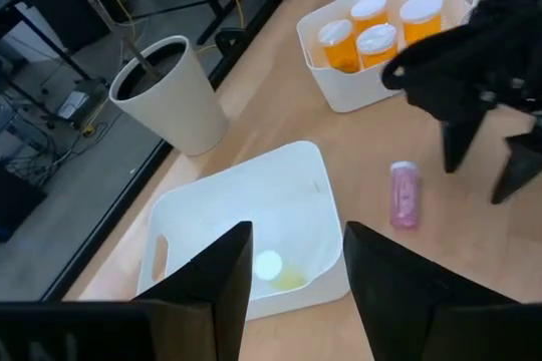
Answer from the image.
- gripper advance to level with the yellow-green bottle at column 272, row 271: 13 cm
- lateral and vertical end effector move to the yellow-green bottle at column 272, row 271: left: 1 cm, down: 10 cm
